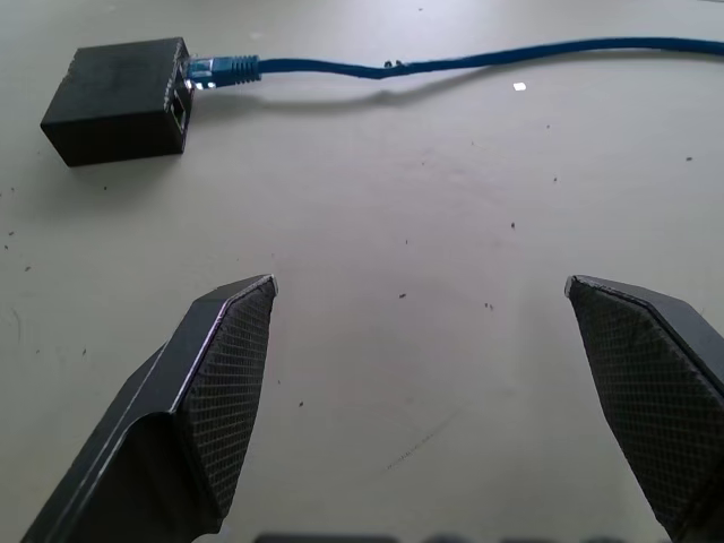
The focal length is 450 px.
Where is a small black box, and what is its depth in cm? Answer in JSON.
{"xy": [119, 106], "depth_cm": 14.9}
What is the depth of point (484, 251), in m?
0.134
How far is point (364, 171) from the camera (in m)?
0.154
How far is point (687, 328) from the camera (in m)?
0.069
